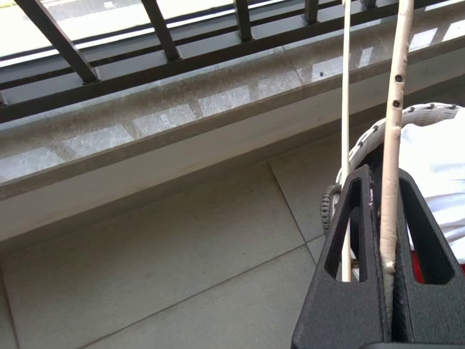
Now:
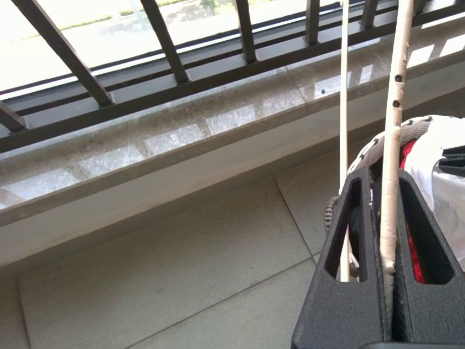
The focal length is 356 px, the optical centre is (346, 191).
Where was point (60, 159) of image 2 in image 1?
[42, 137]
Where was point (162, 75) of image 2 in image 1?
[151, 51]
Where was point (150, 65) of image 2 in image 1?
[139, 40]
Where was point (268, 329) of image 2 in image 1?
[260, 316]
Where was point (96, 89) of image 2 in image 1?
[79, 64]
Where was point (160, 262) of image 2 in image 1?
[150, 246]
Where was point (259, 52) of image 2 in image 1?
[255, 30]
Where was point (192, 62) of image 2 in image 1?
[184, 38]
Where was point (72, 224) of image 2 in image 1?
[56, 206]
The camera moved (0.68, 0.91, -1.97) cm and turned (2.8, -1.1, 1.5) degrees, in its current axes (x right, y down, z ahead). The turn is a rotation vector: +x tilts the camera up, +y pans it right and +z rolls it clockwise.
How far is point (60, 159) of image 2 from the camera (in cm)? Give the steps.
In image 1: (42, 137)
Lens distortion: small
Corrected for the turn = (42, 137) rotated by (-2.8, 1.1, -1.5) degrees = (54, 163)
Shift in x = 54 − 60 = -6 px, too small to triangulate
Depth by eye ≈ 59.8 cm
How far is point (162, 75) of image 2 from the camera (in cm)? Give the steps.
In image 1: (151, 51)
Lens distortion: small
Corrected for the turn = (151, 51) rotated by (-2.8, 1.1, -1.5) degrees = (160, 77)
Shift in x = 160 − 162 = -2 px, too small to triangulate
Depth by eye ≈ 62.5 cm
